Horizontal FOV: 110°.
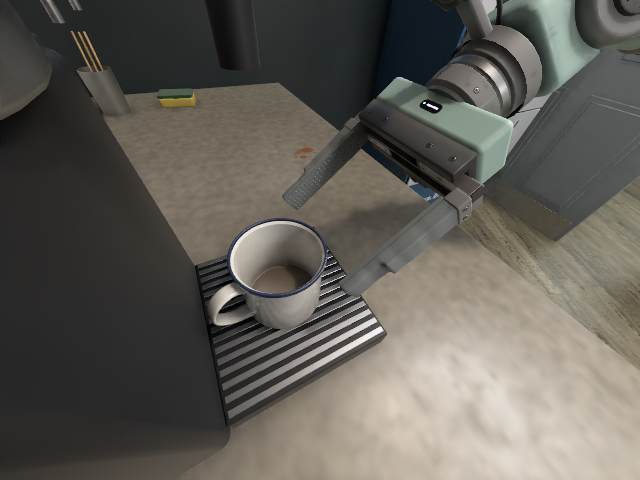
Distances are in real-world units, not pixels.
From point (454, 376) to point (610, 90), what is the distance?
198.5 centimetres

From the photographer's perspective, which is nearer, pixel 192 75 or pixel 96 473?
pixel 96 473

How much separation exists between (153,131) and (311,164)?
571 millimetres

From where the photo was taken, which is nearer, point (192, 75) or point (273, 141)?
point (273, 141)

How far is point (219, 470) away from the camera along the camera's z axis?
0.187 m

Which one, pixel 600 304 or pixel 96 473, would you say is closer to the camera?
pixel 96 473

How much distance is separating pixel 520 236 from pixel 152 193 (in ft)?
7.171

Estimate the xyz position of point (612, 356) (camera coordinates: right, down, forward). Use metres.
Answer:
(0.343, 0.137, 0.266)

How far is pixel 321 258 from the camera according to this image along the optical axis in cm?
21.4

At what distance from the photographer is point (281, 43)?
0.942 m

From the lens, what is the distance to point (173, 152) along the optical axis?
0.515 m

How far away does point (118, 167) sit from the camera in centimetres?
15.3

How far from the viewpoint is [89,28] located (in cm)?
69.7

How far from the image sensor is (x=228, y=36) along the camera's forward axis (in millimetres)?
87

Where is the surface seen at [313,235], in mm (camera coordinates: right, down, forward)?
(-6, -4, 224)

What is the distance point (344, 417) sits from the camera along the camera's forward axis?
0.215 metres

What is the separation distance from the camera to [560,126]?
1441mm

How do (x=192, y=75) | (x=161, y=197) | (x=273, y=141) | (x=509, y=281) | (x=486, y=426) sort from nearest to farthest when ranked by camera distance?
(x=486, y=426) → (x=509, y=281) → (x=161, y=197) → (x=273, y=141) → (x=192, y=75)

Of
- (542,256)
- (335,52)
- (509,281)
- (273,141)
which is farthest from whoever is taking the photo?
(542,256)

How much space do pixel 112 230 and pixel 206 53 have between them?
1070 mm

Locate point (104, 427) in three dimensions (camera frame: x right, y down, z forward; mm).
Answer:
(-68, 59, 71)

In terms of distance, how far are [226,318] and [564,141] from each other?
2.163m

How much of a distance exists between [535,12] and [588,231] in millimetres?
2525
